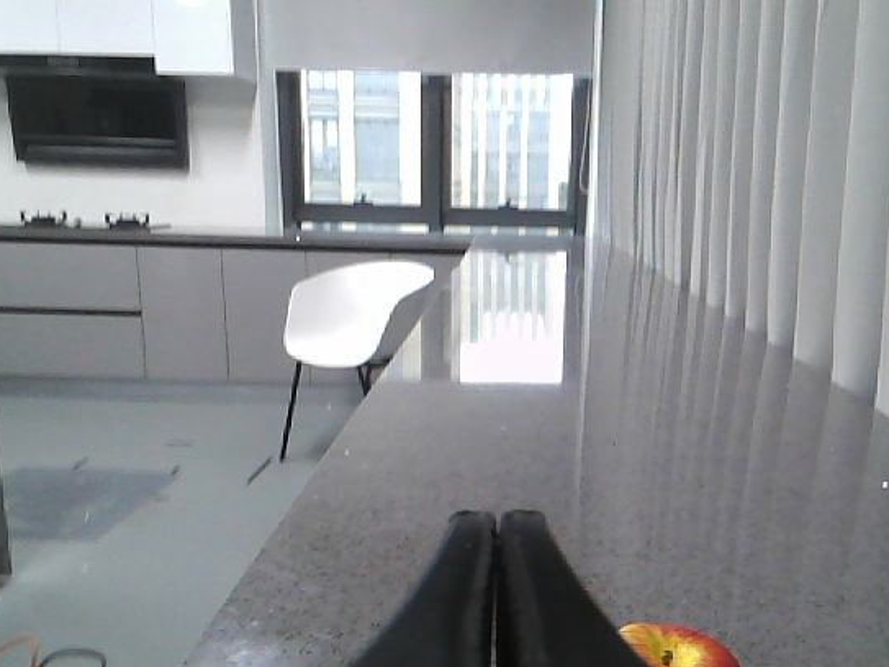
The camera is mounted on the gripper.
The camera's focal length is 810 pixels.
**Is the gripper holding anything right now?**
No, its dark fingers are closed together and don't appear to be holding anything.

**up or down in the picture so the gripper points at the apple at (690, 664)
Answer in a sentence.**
I'd say down.

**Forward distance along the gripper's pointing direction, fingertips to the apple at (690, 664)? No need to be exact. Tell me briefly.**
Something like 19 centimetres.

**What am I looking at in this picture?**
It's a view along a shiny grey counter in a kitchen area, with a white chair and cabinets on the left, pale vertical folds like a curtain on the right, and a red and yellow fruit at the bottom edge.

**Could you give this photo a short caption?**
A long, glossy stone countertop stretches toward a bright window in a modern kitchen.

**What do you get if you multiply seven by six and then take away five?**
Thirty-seven

